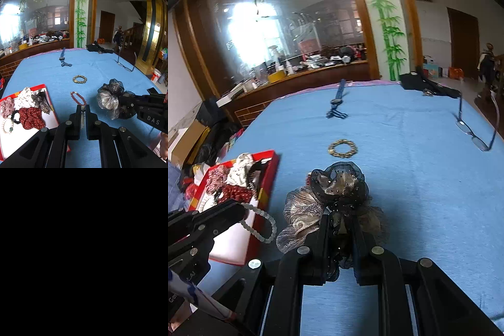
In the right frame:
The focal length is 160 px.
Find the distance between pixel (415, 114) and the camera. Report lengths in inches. Maybe 16in.
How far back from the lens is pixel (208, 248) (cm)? Roughly 8cm.
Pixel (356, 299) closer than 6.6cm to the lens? No.
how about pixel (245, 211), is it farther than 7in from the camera No.
